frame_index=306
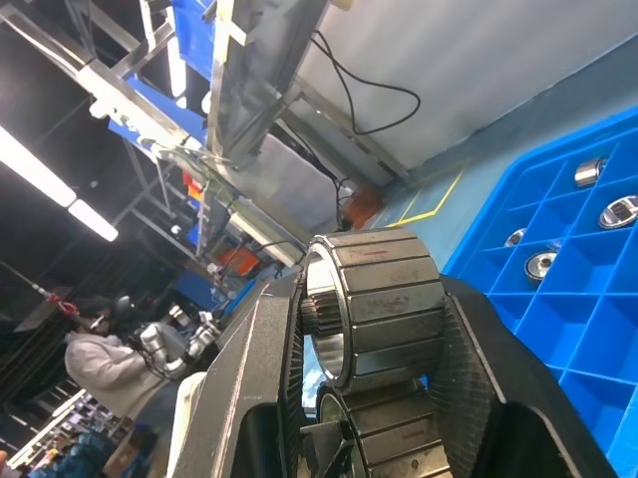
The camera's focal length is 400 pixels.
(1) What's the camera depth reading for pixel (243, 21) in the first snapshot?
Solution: 19.2 inches
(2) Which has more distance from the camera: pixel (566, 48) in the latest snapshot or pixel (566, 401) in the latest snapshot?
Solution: Pixel (566, 48) in the latest snapshot
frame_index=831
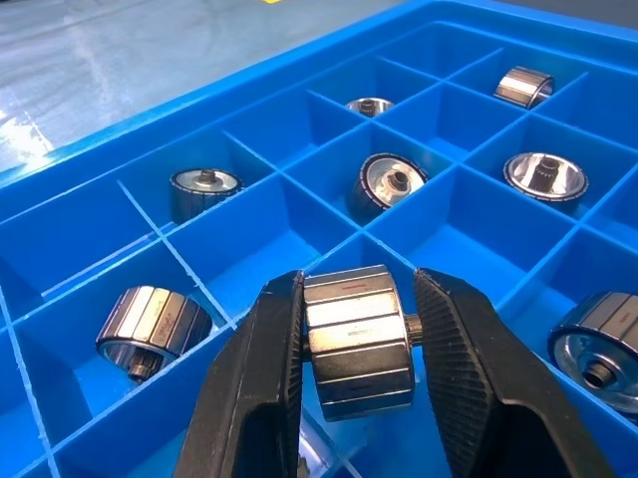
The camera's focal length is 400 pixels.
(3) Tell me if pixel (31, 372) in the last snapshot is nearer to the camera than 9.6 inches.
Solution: Yes
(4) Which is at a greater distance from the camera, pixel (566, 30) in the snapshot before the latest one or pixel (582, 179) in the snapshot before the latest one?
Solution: Pixel (566, 30) in the snapshot before the latest one
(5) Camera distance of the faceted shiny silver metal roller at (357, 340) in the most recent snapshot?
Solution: 3.4 inches
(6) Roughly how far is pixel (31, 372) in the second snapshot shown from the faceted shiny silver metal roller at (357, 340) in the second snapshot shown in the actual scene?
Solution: 3.9 inches
